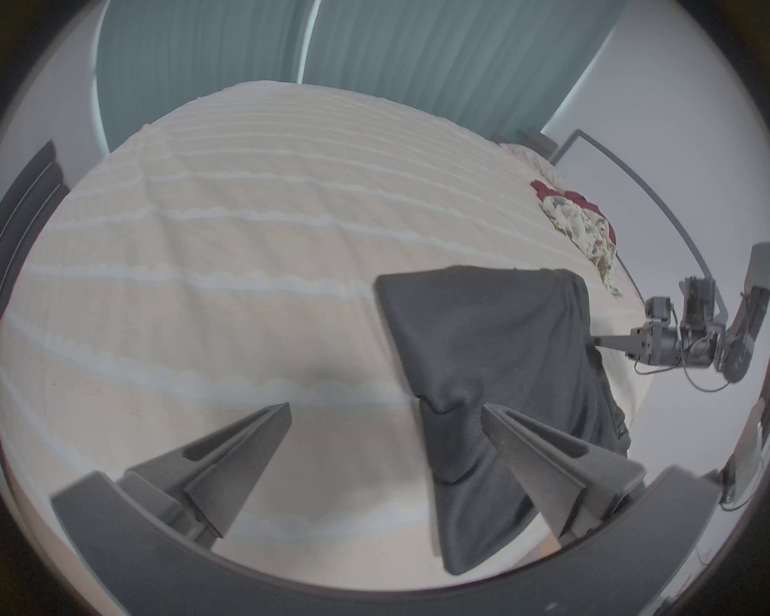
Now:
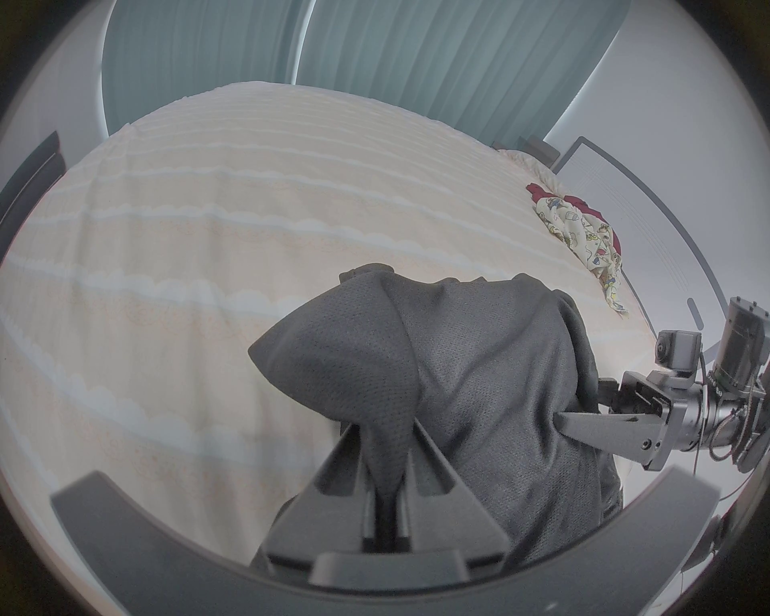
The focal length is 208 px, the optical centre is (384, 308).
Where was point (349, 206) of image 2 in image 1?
[426, 218]
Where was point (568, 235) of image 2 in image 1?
[570, 229]
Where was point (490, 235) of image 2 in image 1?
[515, 236]
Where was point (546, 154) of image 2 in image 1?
[543, 146]
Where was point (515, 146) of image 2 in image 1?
[514, 139]
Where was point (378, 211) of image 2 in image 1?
[445, 222]
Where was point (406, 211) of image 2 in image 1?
[460, 220]
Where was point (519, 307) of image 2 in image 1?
[547, 291]
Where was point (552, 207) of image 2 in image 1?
[557, 206]
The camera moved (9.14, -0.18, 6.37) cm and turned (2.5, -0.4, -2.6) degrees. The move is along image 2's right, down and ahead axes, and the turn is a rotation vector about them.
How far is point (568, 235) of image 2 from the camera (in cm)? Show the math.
Same point in image 1: (570, 229)
Lens distortion: too large to triangulate
Depth by eye: about 39.1 cm
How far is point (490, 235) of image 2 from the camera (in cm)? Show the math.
Same point in image 1: (515, 236)
Lens distortion: too large to triangulate
Depth by eye: about 25.3 cm
